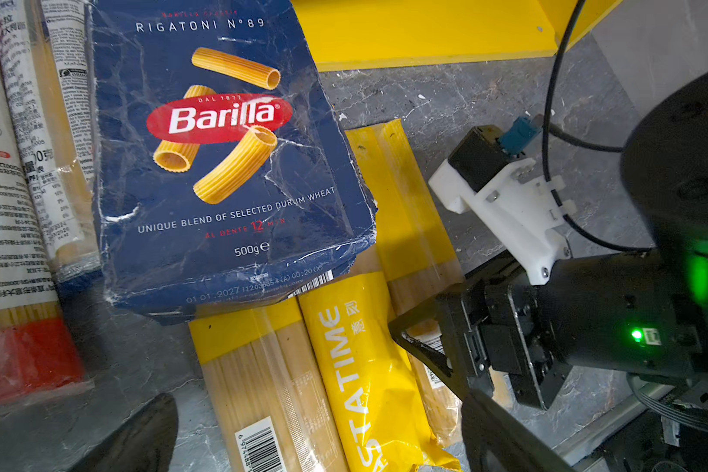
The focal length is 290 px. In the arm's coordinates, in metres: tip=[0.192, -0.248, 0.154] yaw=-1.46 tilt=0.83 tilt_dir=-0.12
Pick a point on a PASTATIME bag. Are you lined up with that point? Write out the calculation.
PASTATIME bag: pixel (355, 382)
Going straight down, the gripper lands at: (277, 385)
Error right in the picture ≈ 0.052 m
Error up in the picture ≈ 0.000 m
Picture right, in the arm's axes = (cos(yaw), sin(yaw)) = (cos(-1.46), sin(-1.46)) = (0.111, -0.994)
Picture up, in the arm's axes = (-sin(yaw), cos(yaw)) = (0.994, 0.111)
Move = error right · picture right + error up · picture up = 0.052 · (0.111, -0.994) + 0.000 · (0.994, 0.111) = (0.006, -0.052) m
Goal = tip + move = (0.192, -0.248) + (0.006, -0.052) = (0.198, -0.300) m
Length of the move = √(0.006² + (-0.052)²) = 0.052 m
Lined up (within 0.02 m)? 0.052 ≥ 0.02, so no
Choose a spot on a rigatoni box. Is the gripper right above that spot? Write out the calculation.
Rigatoni box: pixel (220, 148)
Going straight down, the gripper lands at: (277, 385)
Error right in the picture ≈ -0.046 m
Error up in the picture ≈ 0.128 m
Picture right, in the arm's axes = (cos(yaw), sin(yaw)) = (cos(-1.46), sin(-1.46)) = (0.111, -0.994)
Picture up, in the arm's axes = (-sin(yaw), cos(yaw)) = (0.994, 0.111)
Move = error right · picture right + error up · picture up = -0.046 · (0.111, -0.994) + 0.128 · (0.994, 0.111) = (0.122, 0.060) m
Goal = tip + move = (0.192, -0.248) + (0.122, 0.060) = (0.314, -0.188) m
Length of the move = √(0.122² + 0.060²) = 0.136 m
Lined up (within 0.02 m)? 0.136 ≥ 0.02, so no
